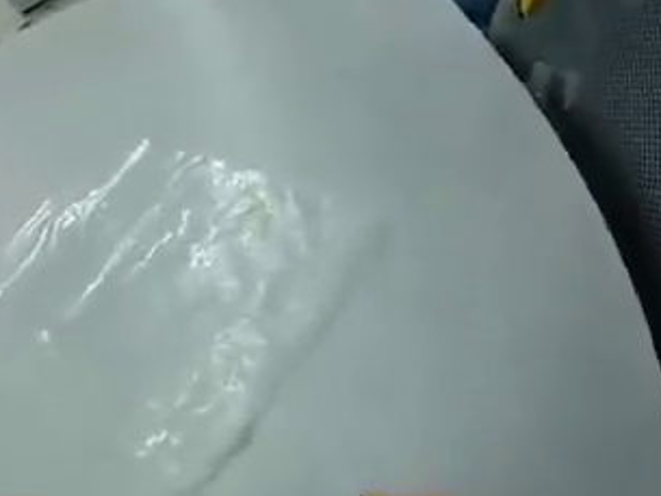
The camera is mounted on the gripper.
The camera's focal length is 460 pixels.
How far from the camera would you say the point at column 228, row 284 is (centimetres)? Maybe 23.6 centimetres.
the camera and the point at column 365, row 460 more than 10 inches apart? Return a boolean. false
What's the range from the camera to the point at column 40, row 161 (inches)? Around 14.1 inches.
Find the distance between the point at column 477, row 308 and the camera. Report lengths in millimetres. It's 206 millimetres away.
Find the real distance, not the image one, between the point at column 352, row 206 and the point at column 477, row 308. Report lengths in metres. roughly 0.090 metres
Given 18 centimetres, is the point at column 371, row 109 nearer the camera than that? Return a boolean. false
